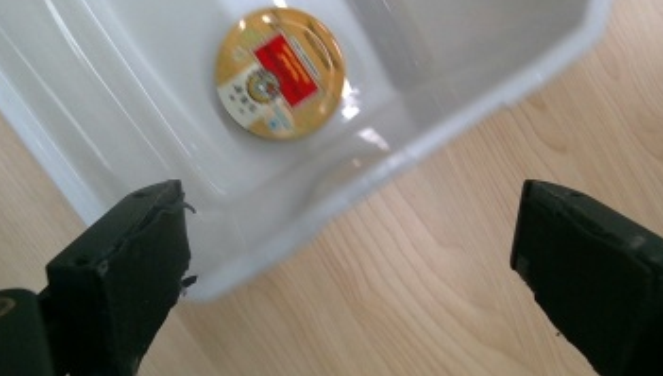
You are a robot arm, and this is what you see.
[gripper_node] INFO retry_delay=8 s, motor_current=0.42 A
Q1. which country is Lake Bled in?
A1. Slovenia

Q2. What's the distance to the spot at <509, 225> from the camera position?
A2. 27.8 centimetres

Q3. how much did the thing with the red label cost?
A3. I can't tell its price from the photo.

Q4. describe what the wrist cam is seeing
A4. A white plastic tray sits on a light wood-grain surface, with a round gold tin with a red label inside it. Two dark gripper fingers show at the lower left and right edges, open with nothing between them.

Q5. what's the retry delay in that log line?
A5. The retry delay is 8 s.

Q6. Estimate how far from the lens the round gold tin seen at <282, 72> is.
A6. 22.9 centimetres

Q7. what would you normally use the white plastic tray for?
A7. It's normally used for holding, sorting or carrying small items.

